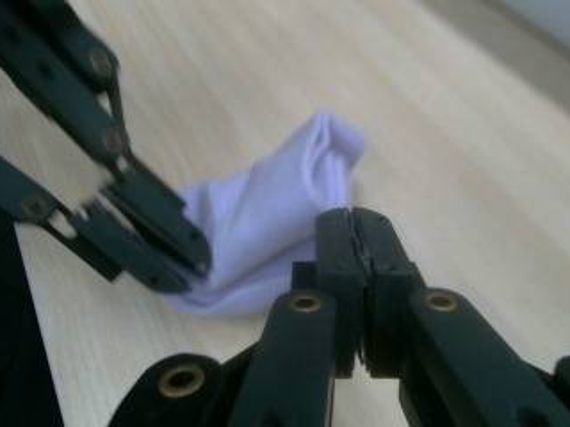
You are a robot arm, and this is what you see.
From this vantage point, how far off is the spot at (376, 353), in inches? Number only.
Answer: 2.9
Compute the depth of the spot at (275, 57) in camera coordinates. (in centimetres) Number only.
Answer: 21.0
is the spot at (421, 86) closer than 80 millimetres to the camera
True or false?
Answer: false
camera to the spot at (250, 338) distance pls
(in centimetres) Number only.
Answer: 14.2
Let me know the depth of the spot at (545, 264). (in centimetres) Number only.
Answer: 14.0
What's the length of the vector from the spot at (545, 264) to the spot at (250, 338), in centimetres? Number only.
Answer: 11.5
